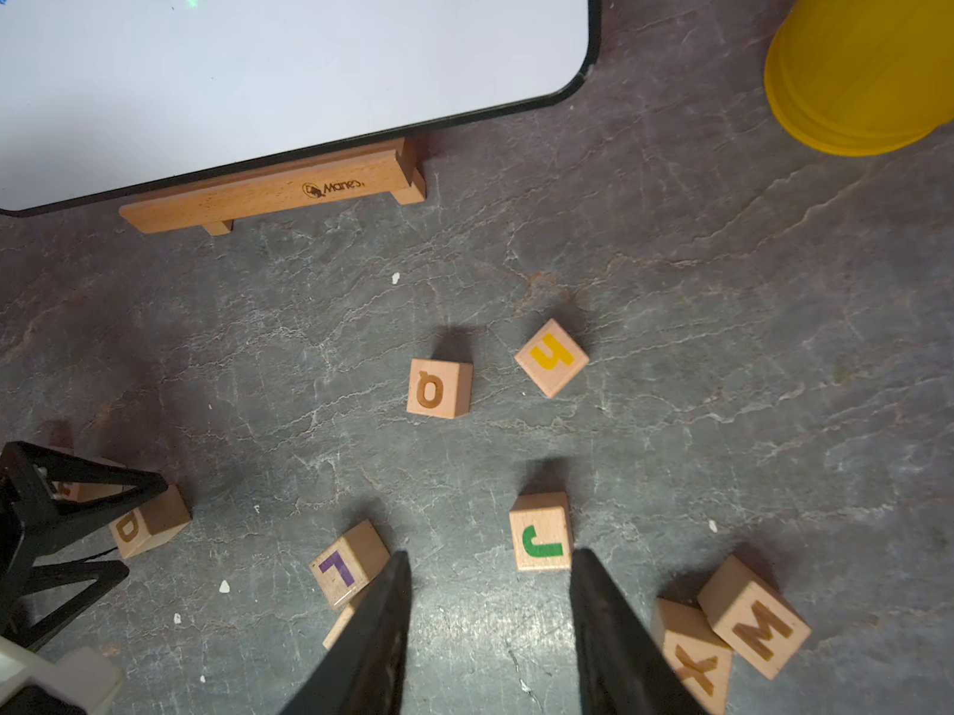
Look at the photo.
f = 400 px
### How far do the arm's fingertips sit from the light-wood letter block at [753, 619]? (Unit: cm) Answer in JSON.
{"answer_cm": 16.7}

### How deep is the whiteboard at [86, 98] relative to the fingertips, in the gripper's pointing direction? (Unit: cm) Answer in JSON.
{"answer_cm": 17.9}

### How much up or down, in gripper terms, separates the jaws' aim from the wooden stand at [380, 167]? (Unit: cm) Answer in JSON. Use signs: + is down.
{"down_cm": -7.3}

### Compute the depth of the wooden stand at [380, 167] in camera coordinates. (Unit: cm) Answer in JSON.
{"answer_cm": 21.3}

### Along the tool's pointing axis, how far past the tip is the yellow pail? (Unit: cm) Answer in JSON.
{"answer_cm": 13.4}

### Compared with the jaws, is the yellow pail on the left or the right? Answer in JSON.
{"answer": "right"}

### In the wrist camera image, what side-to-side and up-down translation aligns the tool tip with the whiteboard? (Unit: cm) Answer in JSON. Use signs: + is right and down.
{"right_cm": -21.3, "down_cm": -10.4}

